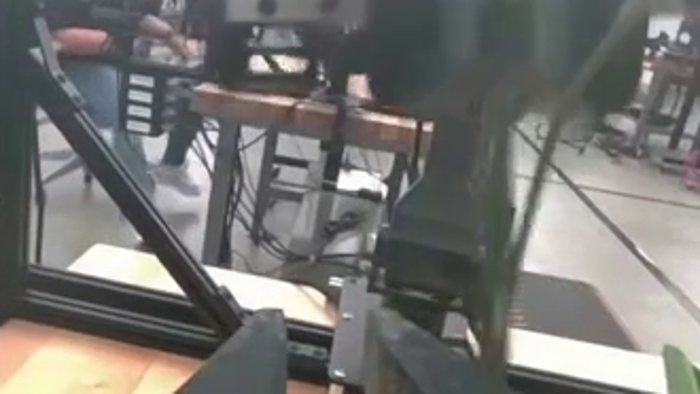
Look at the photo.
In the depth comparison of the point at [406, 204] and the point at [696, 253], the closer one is the point at [406, 204].
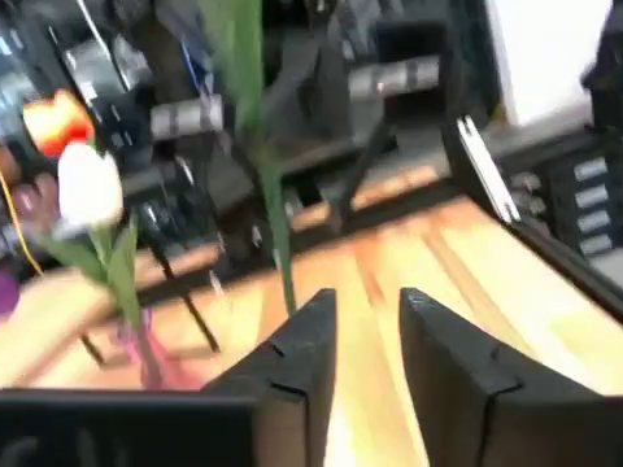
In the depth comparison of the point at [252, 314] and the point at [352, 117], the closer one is the point at [352, 117].
